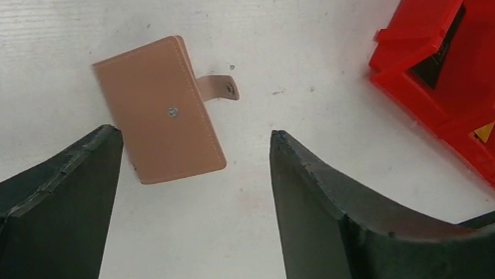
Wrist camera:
required lateral move for the red tray at pixel (x=391, y=57): right
fingers to the red tray at pixel (x=391, y=57) forward along the gripper's axis: 22.3 cm
